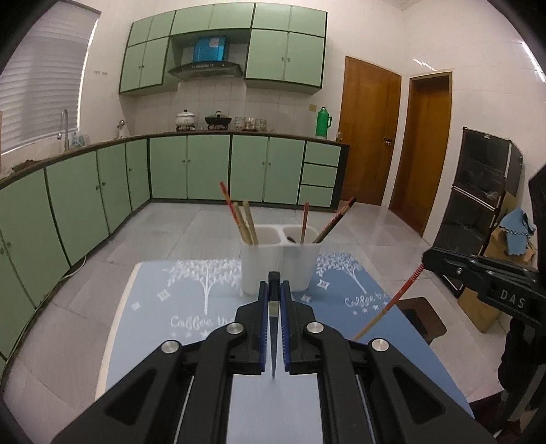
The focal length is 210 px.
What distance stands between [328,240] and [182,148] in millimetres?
1674

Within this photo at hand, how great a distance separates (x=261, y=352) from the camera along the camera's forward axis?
0.07m

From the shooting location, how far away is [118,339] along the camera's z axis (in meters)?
0.24

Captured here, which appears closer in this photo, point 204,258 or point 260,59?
point 204,258

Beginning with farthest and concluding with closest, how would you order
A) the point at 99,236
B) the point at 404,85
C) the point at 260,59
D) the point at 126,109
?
the point at 404,85 → the point at 126,109 → the point at 260,59 → the point at 99,236

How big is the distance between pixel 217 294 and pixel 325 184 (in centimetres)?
196.6

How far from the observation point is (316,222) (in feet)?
6.62

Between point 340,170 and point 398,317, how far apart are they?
1.95 m

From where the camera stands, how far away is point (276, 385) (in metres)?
0.23

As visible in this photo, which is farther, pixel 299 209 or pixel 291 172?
pixel 299 209

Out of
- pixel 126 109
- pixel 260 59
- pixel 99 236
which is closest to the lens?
pixel 99 236

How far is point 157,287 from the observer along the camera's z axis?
0.38 meters

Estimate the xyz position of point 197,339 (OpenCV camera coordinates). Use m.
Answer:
(-0.124, 0.190, 0.288)

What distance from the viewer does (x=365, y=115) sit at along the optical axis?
7.657 feet

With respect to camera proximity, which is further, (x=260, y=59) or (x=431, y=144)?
(x=431, y=144)

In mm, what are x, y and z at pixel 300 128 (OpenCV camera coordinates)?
(335, -1165, 2412)

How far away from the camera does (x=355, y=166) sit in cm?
263.9

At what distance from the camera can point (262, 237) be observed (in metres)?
0.40

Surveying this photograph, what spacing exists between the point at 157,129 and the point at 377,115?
2.92 metres

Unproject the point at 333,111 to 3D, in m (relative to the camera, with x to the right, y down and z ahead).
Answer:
(0.758, -1.408, 2.316)

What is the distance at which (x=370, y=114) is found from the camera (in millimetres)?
2324

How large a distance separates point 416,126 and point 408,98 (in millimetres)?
415

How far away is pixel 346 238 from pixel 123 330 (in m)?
1.77
